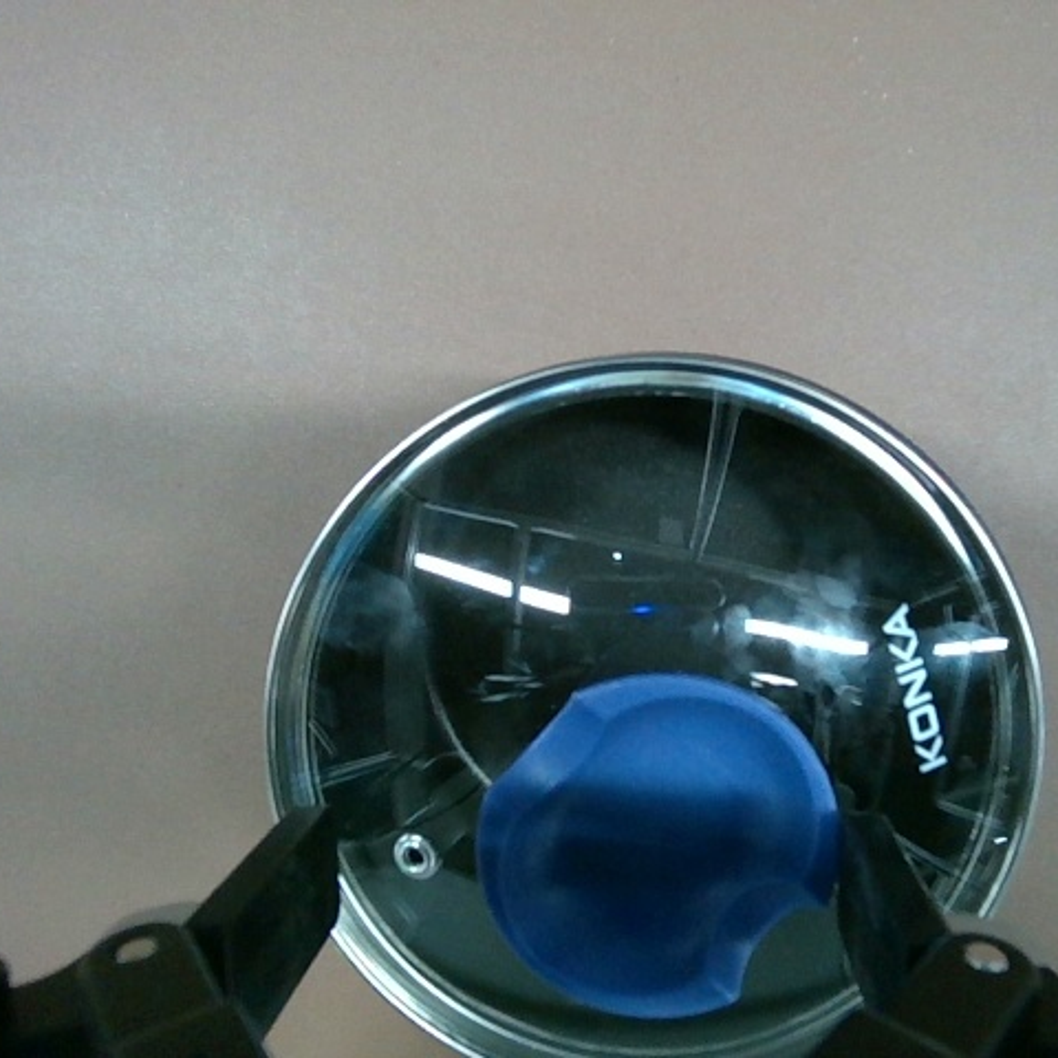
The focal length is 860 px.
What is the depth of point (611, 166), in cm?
25.3
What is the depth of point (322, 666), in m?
0.19
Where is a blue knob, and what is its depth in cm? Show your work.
Location: (660, 845)
Endpoints: (539, 972), (780, 712)
Size in the image = sqrt((780 - 539)^2 + (972 - 712)^2) = 355 px
Physical size ≈ 5.9 cm
Distance = focal length * physical size / size in the image = 860 * 5.9 / 355 = 14.3 cm
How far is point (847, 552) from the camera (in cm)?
18.6
